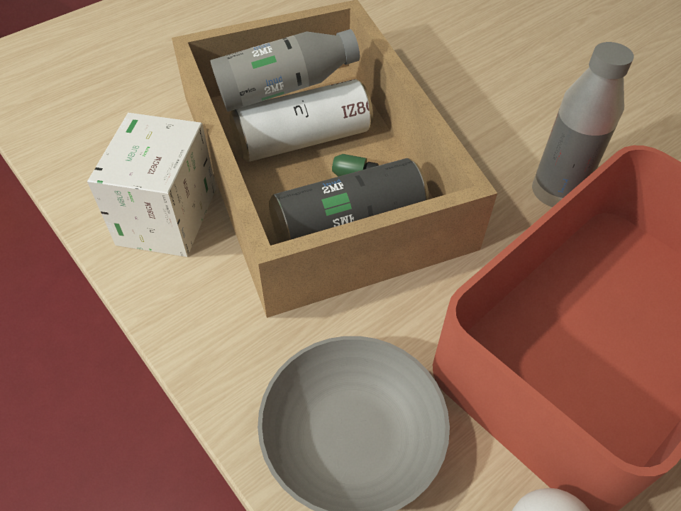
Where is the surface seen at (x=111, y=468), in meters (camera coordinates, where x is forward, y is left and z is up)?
(1.274, 0.459, -0.428)

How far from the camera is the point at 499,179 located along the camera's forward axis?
2.045 feet

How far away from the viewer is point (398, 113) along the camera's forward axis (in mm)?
625

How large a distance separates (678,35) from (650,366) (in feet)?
1.571

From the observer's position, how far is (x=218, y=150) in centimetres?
53.7

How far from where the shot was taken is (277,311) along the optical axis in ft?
1.717

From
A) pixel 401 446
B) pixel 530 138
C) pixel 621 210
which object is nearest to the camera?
pixel 401 446

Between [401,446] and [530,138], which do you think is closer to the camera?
[401,446]

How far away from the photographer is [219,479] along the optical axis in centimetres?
126.3

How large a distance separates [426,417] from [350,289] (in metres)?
0.132

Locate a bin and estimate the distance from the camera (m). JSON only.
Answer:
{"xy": [581, 335], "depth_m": 0.515}

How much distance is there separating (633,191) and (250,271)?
0.347 meters

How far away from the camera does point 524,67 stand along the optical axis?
73.2cm

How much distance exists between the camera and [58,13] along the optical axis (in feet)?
7.346

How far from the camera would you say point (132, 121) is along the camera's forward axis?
1.788 ft

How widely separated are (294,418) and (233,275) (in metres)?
0.147

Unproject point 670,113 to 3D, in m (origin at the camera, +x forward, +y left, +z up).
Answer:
(0.686, -0.357, 0.154)

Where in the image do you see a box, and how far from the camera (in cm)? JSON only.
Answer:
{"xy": [154, 184], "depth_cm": 50.1}

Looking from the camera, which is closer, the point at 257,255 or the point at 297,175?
the point at 257,255
